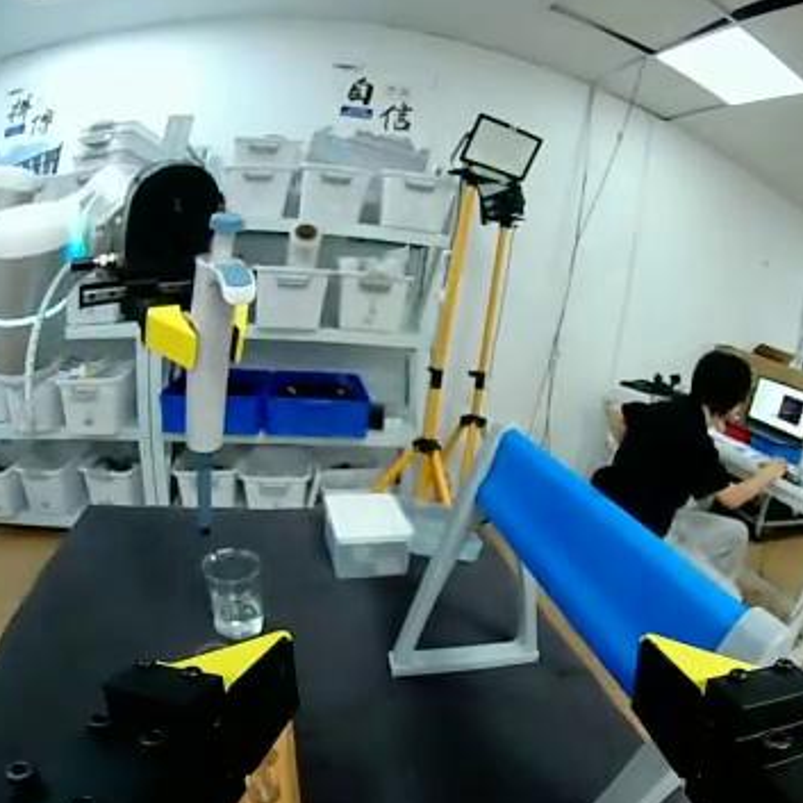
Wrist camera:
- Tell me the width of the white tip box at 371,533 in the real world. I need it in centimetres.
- 11.6 centimetres
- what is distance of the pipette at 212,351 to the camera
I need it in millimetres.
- 225 millimetres
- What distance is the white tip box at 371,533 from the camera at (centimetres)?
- 61.5 centimetres
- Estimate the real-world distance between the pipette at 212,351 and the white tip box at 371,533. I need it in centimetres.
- 41.6 centimetres
